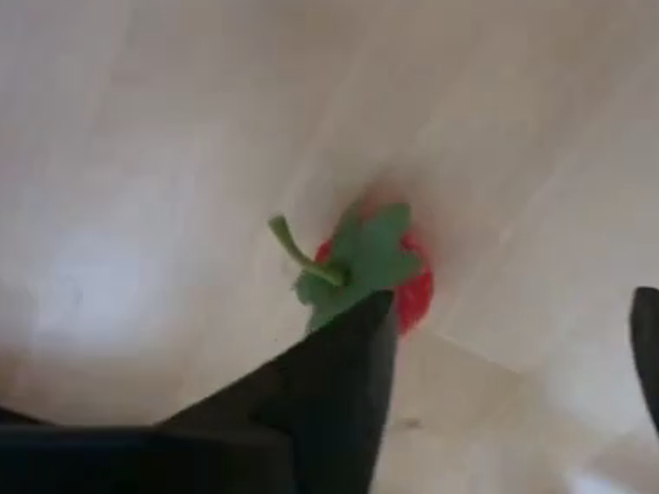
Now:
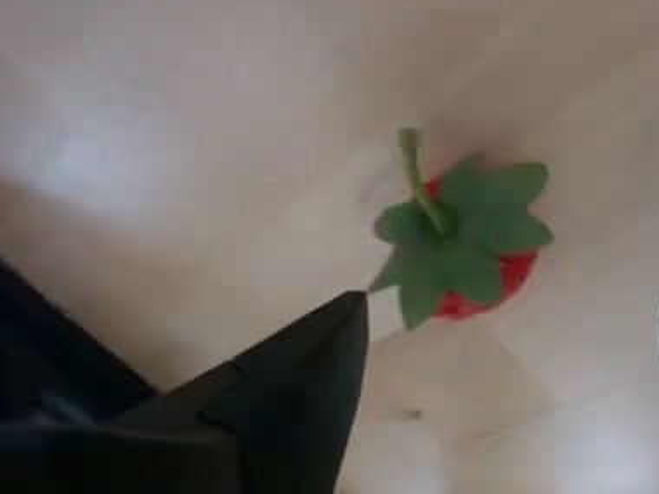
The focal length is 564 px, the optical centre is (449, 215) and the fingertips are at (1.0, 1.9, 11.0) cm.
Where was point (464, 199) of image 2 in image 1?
[351, 251]
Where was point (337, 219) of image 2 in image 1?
[272, 290]
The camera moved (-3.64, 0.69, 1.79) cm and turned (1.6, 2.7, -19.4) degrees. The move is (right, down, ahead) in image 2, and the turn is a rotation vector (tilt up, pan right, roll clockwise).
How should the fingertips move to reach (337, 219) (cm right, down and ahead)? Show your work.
Same point in image 1: (272, 290)
Lens distortion: small
Without the rotation = (272, 290) rotated by (-1.6, -2.7, 19.4) degrees = (224, 238)
Parallax in x = 224 - 337 = -113 px
Pixels from centre = 224 - 449 = -225 px
Depth = (focal length * move right - pixels from centre * move ahead) / parallax = (564 * (-3.64) - (-225) * 1.79) / (-113) = (-2052.96 - (-402.75)) / (-113) = -1650.21 / (-113) = 14.6 cm
Right of the camera = (x - centre x) * depth / focal length = (337 - 449) * 14.6 / 564 = -2.9 cm
Down from the camera = (y - centre y) * depth / focal length = (219 - 215) * 14.6 / 564 = 0.1 cm
Offset = (right, down, depth) - fingertips = (-2.9, 0.1, 14.6) - (1.0, 1.9, 11.0) = (-3.9, -1.8, 3.6) cm
Would the fingertips close on that exact spot? no
